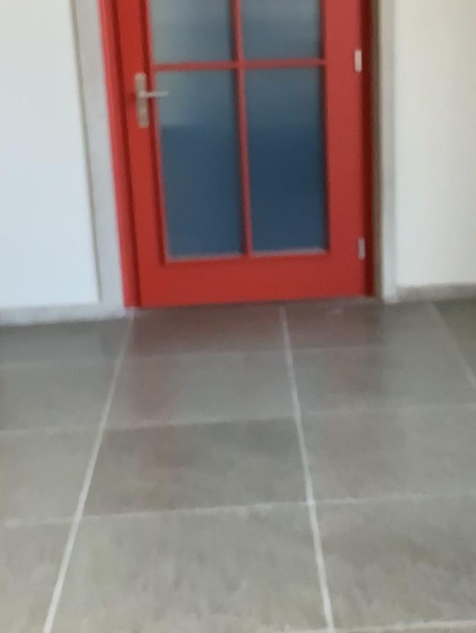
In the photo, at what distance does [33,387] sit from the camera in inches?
177

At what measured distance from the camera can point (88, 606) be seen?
297 centimetres

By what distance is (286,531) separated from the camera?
3.30 m

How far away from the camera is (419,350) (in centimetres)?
467

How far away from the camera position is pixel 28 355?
4867 millimetres

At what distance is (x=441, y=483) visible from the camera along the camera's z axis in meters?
3.54

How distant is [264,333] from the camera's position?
498 cm

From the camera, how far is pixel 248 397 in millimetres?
4294
